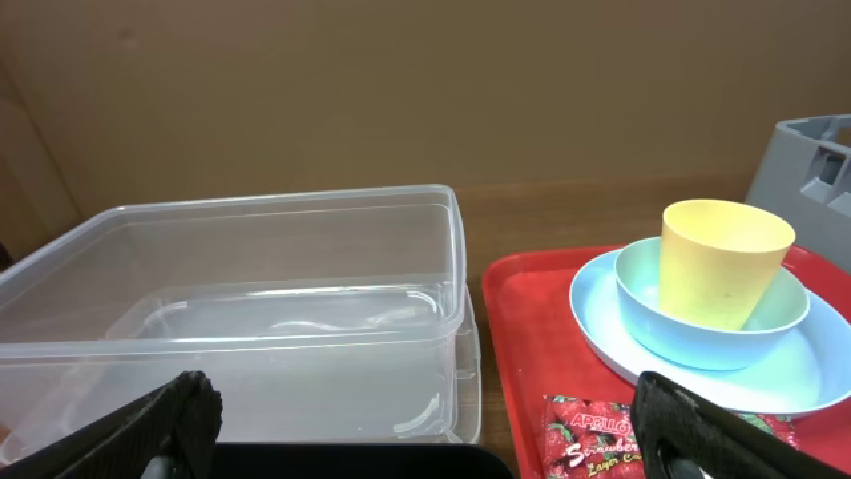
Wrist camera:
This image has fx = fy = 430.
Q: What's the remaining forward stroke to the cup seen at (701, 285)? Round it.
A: 18 centimeters ahead.
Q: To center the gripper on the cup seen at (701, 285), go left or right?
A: The cup seen at (701, 285)? right.
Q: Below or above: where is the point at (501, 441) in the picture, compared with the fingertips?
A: In the picture, the point at (501, 441) is below the fingertips.
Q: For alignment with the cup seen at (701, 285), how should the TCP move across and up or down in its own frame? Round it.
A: Go 19 centimeters right and 9 centimeters down.
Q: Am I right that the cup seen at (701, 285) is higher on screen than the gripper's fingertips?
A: Yes.
